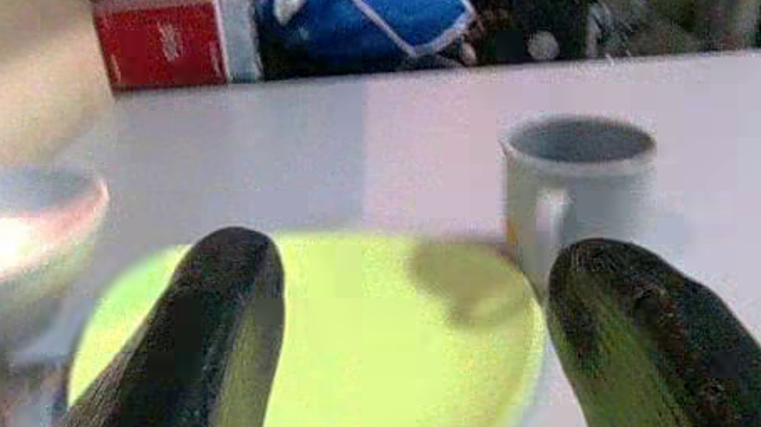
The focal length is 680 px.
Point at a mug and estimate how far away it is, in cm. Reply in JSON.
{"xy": [580, 171], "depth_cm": 31.7}
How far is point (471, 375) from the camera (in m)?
0.296
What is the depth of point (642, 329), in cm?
7.5
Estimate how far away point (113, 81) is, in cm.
85.5
